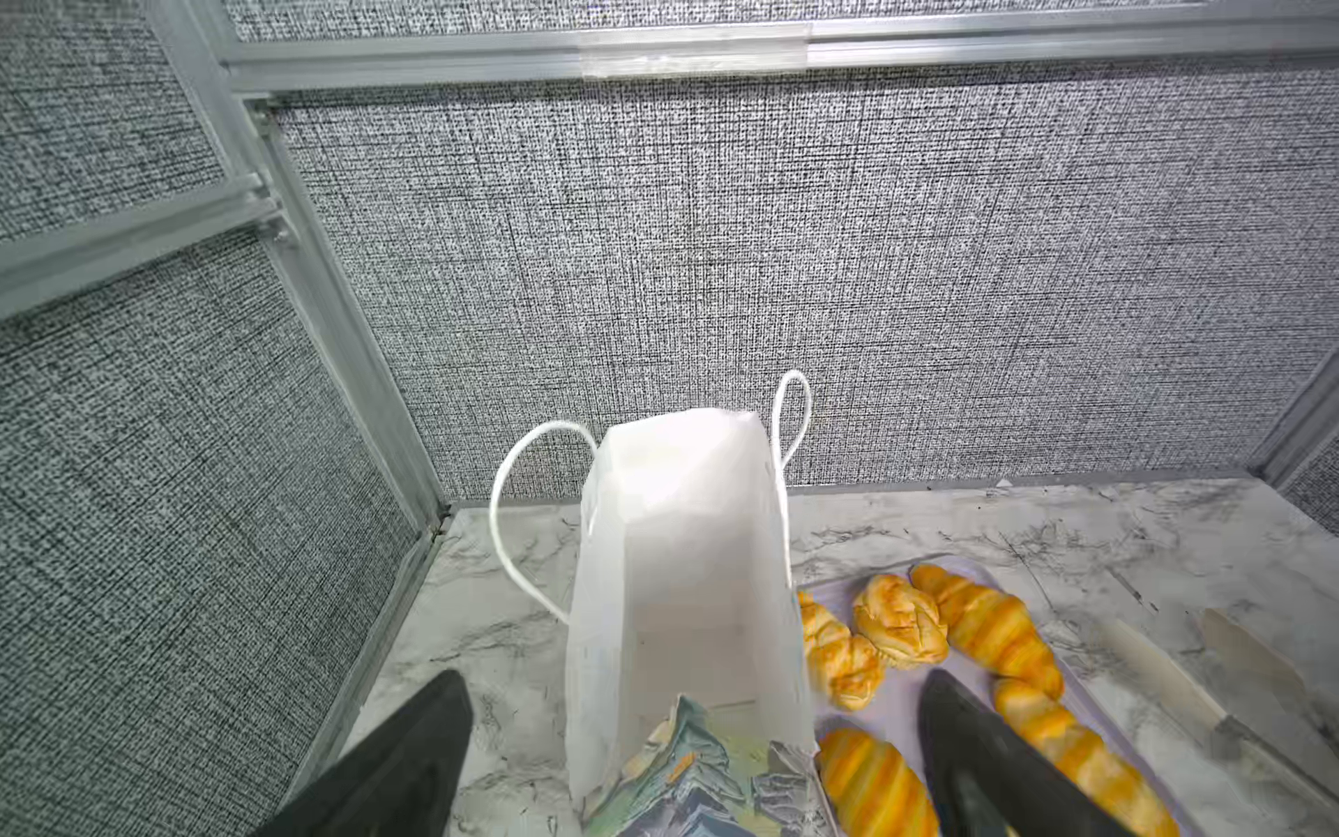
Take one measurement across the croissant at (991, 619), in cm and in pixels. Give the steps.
True size ≈ 6.8 cm
Edge pixels: (975, 660), (1003, 592)
Size in pixels = sqrt((1003 - 975)^2 + (660 - 592)^2) = 74 px
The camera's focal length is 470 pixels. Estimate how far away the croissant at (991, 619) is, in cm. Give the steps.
Distance from the camera = focal length * true size / size in pixels = 470 * 6.8 / 74 = 43.2 cm
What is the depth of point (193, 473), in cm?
38.0
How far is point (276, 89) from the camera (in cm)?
38.4
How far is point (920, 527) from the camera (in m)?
0.594
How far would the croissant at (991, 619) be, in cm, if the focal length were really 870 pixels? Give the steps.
Distance from the camera = focal length * true size / size in pixels = 870 * 6.8 / 74 = 79.9 cm
